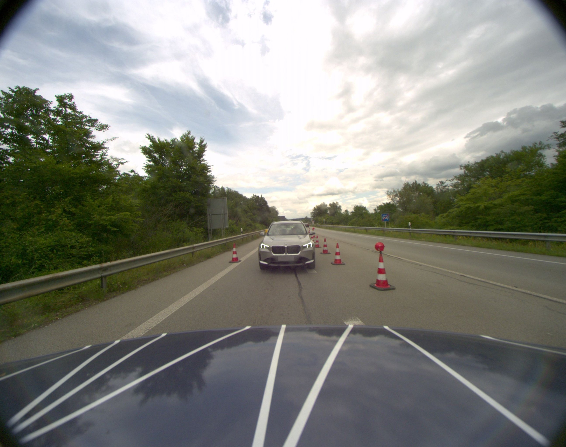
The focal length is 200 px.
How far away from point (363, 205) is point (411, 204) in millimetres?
22267

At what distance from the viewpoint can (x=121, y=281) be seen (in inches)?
203

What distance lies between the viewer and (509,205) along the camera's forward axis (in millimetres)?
12517

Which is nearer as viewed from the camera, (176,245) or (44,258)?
(44,258)

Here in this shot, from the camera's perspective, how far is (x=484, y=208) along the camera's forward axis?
1501cm

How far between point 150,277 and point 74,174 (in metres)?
4.46

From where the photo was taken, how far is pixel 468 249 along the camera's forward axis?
1009 cm

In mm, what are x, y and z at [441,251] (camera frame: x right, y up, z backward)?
(7823, -1269, -9855)

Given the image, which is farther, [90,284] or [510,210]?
[510,210]

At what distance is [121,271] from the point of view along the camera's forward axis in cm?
504

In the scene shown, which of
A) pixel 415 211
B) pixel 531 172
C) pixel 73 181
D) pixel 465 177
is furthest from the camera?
pixel 465 177

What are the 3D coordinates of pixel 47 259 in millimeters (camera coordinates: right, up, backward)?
(-5637, -811, -4726)

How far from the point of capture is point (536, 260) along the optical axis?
7217mm

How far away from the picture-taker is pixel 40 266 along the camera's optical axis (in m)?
5.05

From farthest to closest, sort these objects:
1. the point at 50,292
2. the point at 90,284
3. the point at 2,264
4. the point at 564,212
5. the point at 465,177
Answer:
the point at 465,177
the point at 564,212
the point at 2,264
the point at 90,284
the point at 50,292

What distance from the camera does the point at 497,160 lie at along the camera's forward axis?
175 ft

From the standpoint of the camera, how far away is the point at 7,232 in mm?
5559

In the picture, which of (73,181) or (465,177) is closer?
(73,181)

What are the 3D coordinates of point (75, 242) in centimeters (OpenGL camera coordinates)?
(-638, -51, -609)

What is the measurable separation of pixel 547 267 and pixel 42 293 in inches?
506

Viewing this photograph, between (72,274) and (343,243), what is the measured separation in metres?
13.7

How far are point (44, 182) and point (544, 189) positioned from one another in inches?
1017

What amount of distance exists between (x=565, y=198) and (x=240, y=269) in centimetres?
2003
